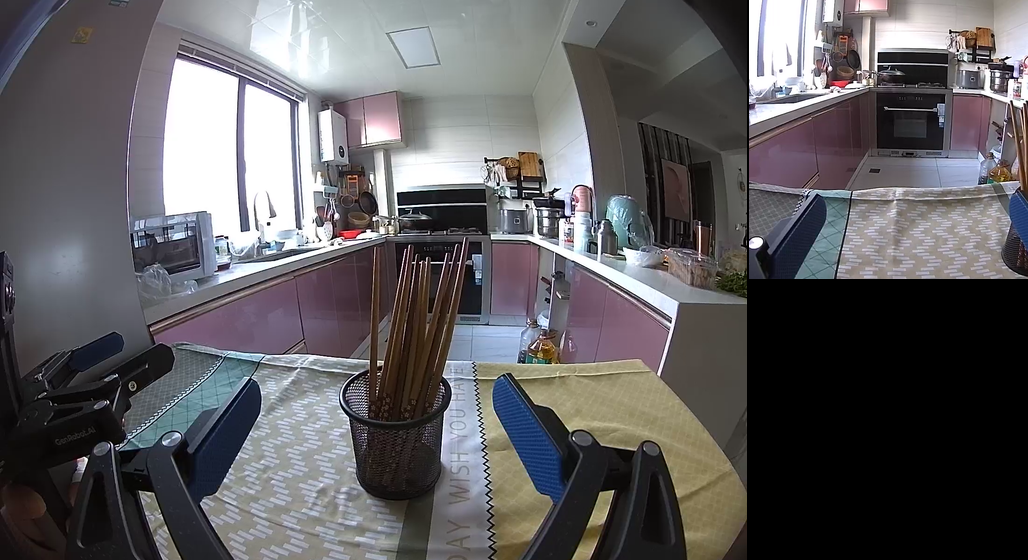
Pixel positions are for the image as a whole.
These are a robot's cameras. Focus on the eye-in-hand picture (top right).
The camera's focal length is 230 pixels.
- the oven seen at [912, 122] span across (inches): 33
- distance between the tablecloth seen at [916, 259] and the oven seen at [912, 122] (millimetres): 2291
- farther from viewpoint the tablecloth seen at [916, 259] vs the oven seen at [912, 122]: oven
